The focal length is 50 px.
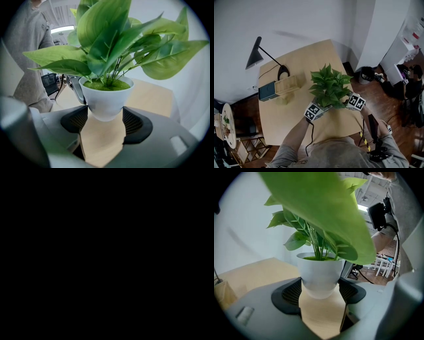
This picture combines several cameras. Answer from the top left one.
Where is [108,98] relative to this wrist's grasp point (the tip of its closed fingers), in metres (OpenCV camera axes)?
(0.010, -0.035, -0.049)

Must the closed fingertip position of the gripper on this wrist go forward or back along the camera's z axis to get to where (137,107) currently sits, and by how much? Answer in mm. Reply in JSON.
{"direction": "forward", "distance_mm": 105}

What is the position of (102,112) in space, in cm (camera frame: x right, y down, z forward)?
(-0.5, 4.6, 7.2)

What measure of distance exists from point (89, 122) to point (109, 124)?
0.271 feet

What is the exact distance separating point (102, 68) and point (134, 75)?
0.753 metres

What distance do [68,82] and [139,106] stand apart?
0.343m

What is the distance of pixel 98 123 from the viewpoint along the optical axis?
0.538 feet

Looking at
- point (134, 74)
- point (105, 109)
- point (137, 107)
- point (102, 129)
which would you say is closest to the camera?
point (105, 109)

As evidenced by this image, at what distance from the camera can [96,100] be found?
0.062 metres

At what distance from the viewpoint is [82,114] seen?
0.068 m

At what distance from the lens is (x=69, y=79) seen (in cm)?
14.5

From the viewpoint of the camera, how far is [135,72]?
2.111 ft

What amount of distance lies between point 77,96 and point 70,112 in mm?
70

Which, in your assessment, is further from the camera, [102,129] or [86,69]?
[102,129]

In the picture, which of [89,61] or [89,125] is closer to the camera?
[89,61]

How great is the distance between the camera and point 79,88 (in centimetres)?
12.2

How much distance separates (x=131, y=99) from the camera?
0.907 feet

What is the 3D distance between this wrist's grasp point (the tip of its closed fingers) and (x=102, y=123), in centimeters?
12.0

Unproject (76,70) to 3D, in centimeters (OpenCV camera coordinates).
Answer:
(-4.3, -1.8, 6.5)

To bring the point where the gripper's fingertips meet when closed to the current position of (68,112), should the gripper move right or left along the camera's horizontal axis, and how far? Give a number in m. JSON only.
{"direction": "left", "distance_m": 0.040}

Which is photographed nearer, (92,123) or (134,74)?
(92,123)

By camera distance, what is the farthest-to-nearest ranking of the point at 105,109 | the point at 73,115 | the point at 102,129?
the point at 102,129, the point at 105,109, the point at 73,115

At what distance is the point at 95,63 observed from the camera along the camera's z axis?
0.061 metres

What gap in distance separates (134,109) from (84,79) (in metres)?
0.100

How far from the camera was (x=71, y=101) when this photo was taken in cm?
29.9

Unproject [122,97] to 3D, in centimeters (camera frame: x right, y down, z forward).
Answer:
(2.2, 1.8, 6.1)

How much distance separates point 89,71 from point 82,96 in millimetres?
68
